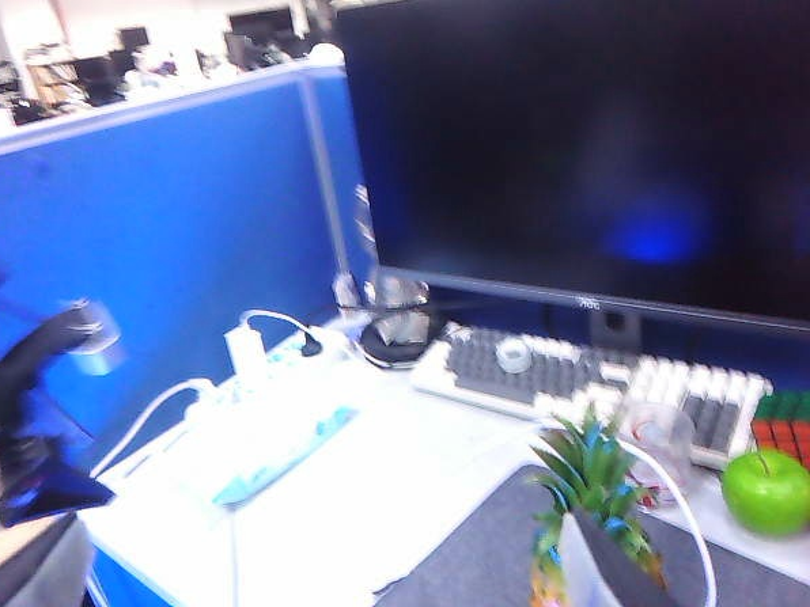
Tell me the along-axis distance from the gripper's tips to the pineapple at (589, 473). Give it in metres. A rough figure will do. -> approx. 0.25 metres
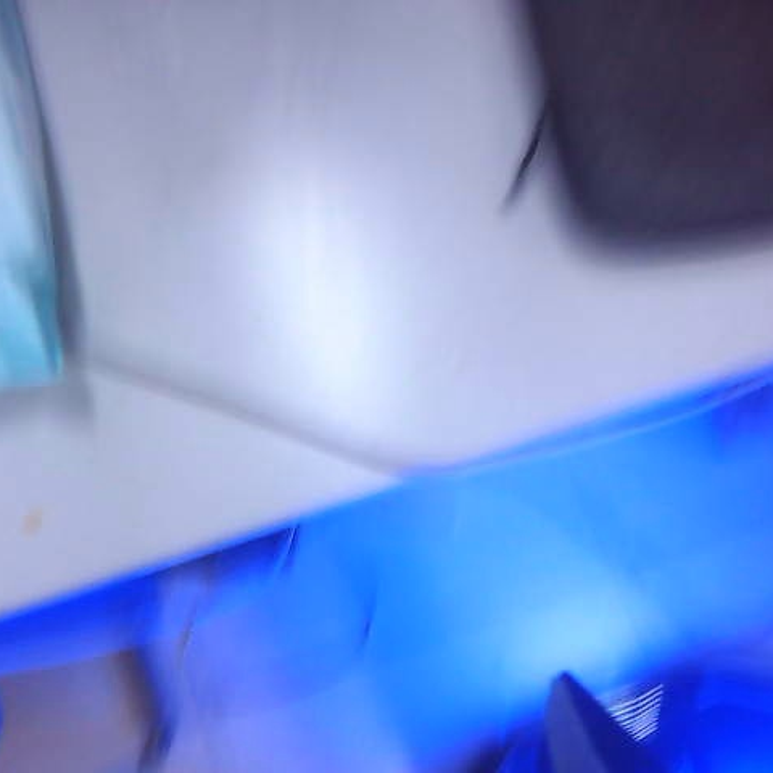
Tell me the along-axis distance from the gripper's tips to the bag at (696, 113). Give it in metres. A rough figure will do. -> approx. 0.27 metres
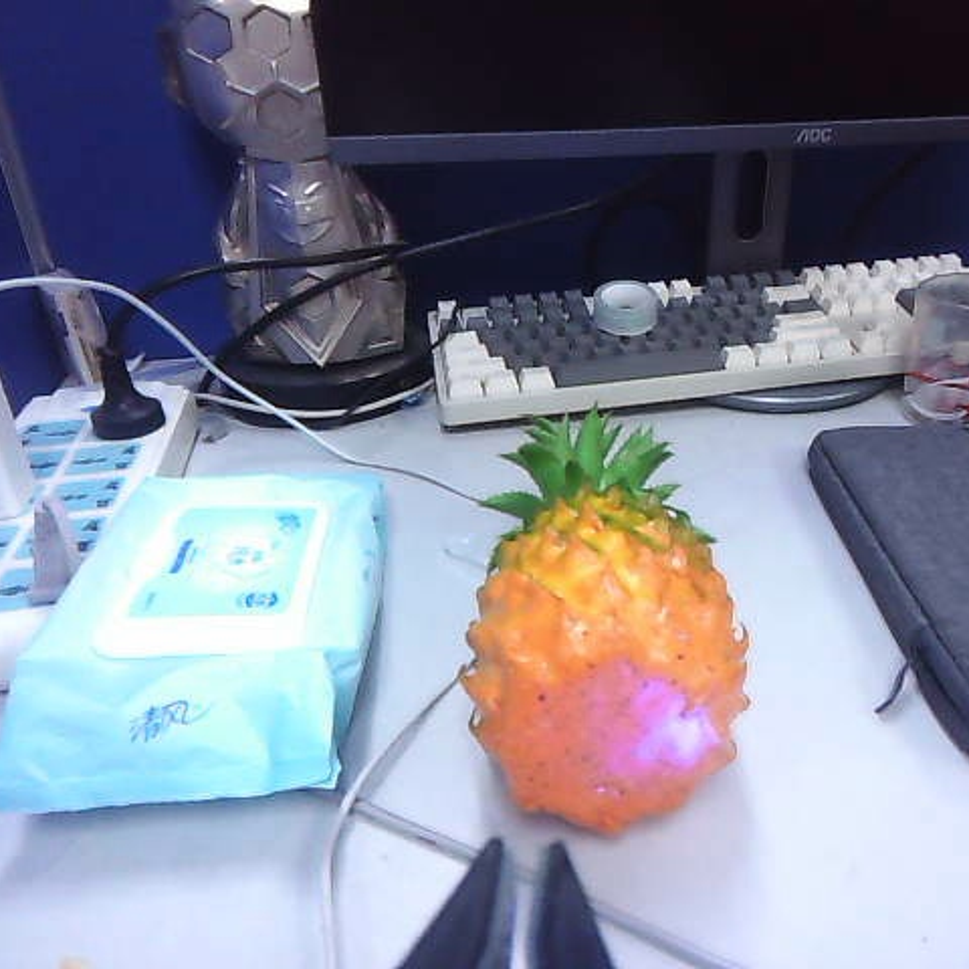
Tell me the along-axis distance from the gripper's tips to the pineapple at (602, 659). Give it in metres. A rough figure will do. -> approx. 0.16 metres
